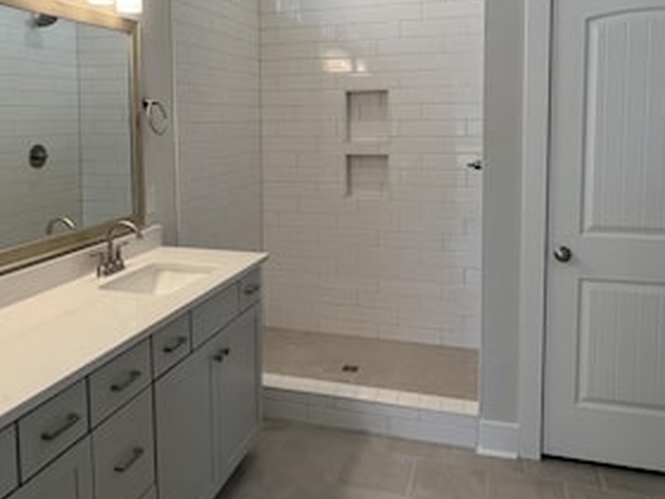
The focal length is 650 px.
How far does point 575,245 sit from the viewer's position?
105 inches

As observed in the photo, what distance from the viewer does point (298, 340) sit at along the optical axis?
4039 mm

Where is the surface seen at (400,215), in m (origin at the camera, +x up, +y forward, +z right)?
(0.23, 3.93, 0.39)

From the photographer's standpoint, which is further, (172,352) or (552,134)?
(552,134)

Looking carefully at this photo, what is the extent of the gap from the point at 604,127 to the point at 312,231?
197 cm

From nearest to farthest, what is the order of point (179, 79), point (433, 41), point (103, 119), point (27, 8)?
point (27, 8) → point (103, 119) → point (179, 79) → point (433, 41)

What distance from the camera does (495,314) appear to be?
2.80 m

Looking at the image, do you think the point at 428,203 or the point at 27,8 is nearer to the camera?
the point at 27,8

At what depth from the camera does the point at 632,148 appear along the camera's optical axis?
253 cm

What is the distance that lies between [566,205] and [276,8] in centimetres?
217

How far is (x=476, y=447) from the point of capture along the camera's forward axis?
2.96 m

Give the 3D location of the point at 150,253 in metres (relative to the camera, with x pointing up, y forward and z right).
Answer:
(0.00, 2.75, -0.78)

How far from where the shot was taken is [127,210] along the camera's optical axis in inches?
104

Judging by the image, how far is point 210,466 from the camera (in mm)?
2338

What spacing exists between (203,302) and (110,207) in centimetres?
67

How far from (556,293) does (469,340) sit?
1.29 meters

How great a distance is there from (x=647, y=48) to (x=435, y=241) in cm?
172

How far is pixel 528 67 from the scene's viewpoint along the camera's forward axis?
2523 millimetres

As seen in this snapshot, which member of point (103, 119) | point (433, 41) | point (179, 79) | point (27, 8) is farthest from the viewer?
point (433, 41)

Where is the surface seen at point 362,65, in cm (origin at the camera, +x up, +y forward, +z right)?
(111, 379, 17)

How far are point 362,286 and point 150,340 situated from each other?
2.30m

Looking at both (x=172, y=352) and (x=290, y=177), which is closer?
(x=172, y=352)

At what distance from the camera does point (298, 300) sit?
4.18 meters
